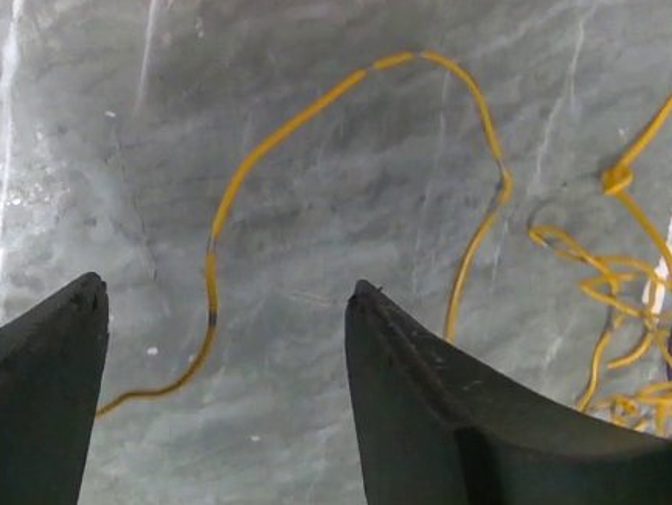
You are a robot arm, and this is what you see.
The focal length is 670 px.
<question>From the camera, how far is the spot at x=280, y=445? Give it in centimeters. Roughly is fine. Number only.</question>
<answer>21</answer>
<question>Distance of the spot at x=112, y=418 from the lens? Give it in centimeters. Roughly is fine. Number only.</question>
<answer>19</answer>
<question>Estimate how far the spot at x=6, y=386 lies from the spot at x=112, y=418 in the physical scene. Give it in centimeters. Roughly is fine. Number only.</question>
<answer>12</answer>
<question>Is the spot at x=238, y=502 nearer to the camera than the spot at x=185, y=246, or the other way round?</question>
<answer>spot at x=185, y=246</answer>
